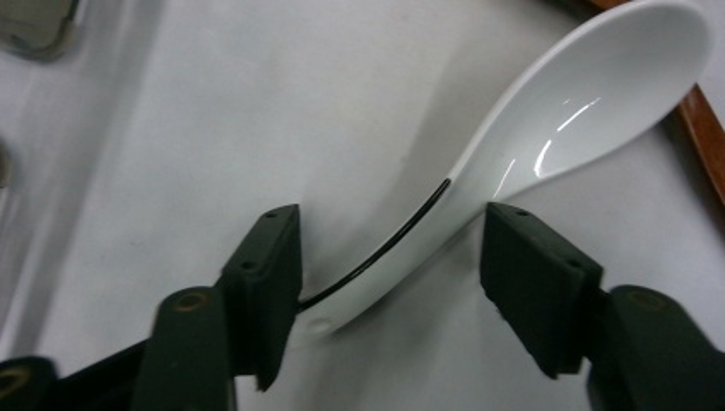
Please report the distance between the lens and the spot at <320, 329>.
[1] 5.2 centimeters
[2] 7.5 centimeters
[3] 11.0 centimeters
3
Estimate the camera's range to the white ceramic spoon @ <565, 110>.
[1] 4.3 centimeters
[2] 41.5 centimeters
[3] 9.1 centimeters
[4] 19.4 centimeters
3
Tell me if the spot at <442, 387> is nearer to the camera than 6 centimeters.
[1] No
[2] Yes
1
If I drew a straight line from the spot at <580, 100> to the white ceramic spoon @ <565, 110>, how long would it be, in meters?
0.004 meters.
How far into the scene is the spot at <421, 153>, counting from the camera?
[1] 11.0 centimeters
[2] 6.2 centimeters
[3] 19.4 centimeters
1
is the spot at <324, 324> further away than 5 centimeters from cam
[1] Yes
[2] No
1
